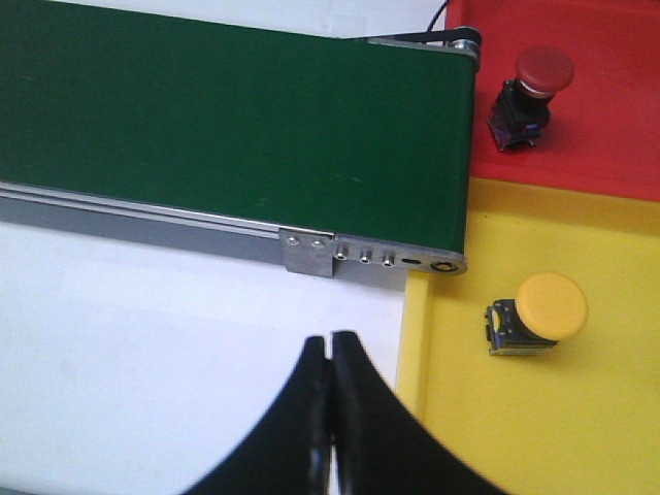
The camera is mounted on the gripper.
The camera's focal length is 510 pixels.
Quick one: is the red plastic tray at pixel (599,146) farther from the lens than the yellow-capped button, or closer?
Farther

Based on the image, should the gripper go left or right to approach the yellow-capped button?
Right

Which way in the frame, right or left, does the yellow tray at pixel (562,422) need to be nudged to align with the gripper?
Left

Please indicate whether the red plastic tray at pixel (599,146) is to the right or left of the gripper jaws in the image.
Right

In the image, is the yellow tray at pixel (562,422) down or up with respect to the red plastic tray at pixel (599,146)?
Down

